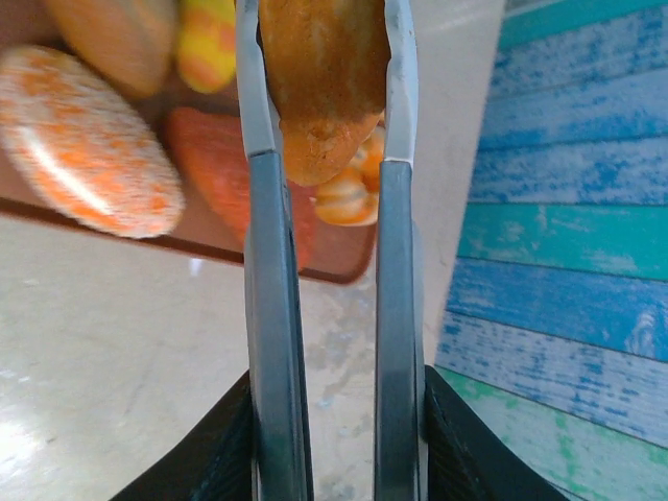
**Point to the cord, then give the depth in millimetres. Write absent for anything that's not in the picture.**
absent

**Camera distance of the ridged bun, in millimetres? Just the number. Write absent for anything that's not in the picture.**
327

**Give a pixel on a yellow-striped roll, and its distance along the optical axis in millimetres. Write absent for anything that's not in the picture.**
[207, 43], 243 millimetres

**Tell me: pixel [144, 270] or pixel [574, 453], which is nearer the camera?**
pixel [144, 270]

**Pixel [466, 389] is it farther from camera than pixel [304, 111]?**
Yes.

**Locate a speckled orange oval loaf and estimate the distance from the camera (millimetres). Write absent for anything that's not in the picture.**
[89, 146], 194 millimetres

**What's the distance from my viewpoint to the tan loaf at [325, 73], in millimetres? Just the number. Write absent for anything that's not in the picture.**
106

